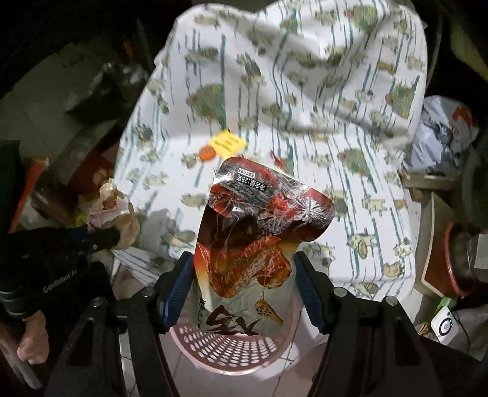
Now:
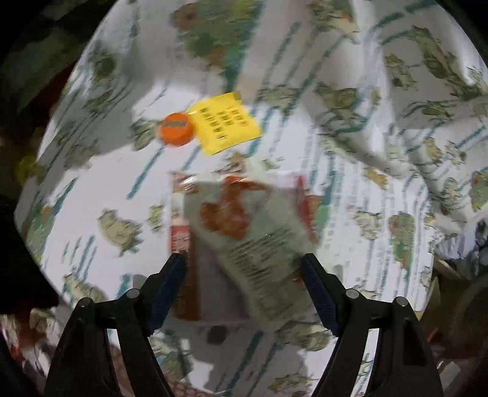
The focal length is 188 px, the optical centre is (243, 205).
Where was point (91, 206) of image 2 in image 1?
[174, 197]
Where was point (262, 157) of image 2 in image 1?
[251, 153]
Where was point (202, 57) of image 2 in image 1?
[205, 116]
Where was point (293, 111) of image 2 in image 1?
[258, 127]
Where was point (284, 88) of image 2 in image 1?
[249, 118]
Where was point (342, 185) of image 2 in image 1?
[297, 149]
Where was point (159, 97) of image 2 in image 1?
[188, 144]
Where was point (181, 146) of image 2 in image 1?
[212, 159]
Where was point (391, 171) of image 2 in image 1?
[329, 131]
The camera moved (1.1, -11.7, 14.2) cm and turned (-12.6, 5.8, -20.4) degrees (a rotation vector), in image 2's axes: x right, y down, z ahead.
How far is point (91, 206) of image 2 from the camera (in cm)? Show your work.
Same point in image 1: (174, 197)
Lens distortion: too large to triangulate
Depth ≈ 12.1 cm
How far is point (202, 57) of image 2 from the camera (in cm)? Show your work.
Same point in image 1: (205, 116)
Lens distortion: too large to triangulate
Depth ≈ 12.3 cm
